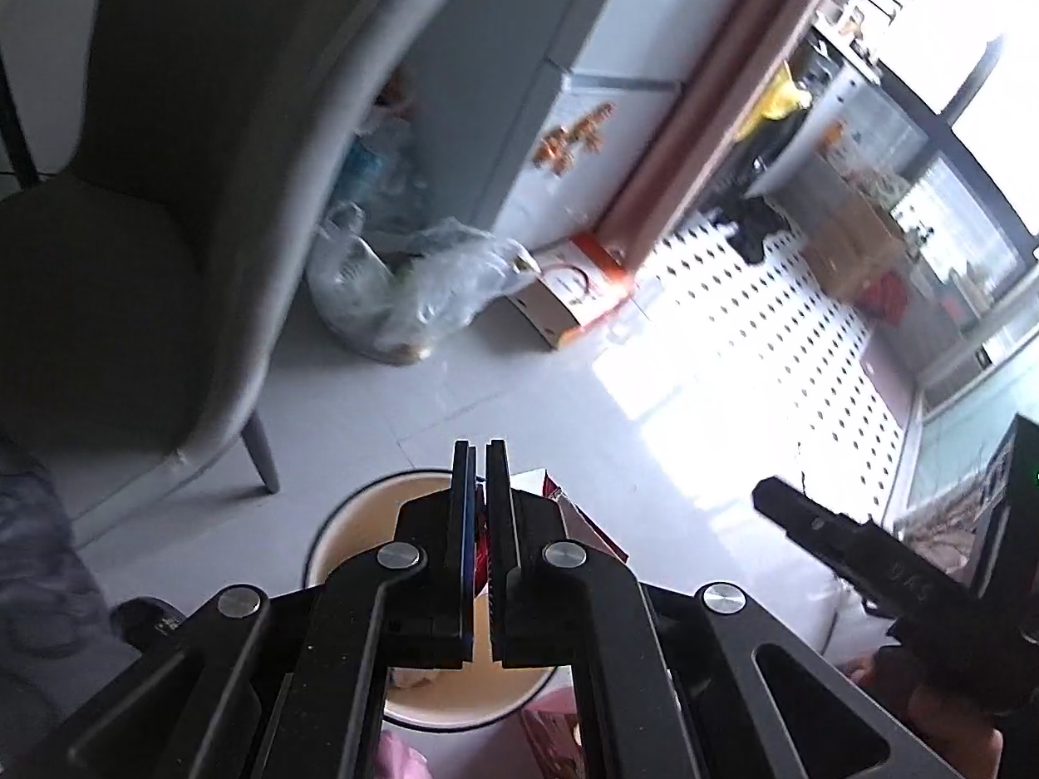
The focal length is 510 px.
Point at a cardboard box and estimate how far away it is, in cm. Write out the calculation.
Pixel: (578, 288)
Endpoints: (539, 252), (601, 321)
Span in pixels = sqrt((601 - 539)^2 + (321 - 252)^2) = 93 px
Real span ≈ 21.2 cm
Depth = focal length * real span / span in pixels = 510 * 21.2 / 93 = 116.3 cm
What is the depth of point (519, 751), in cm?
60.5
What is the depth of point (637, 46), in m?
0.742
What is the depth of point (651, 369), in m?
1.218
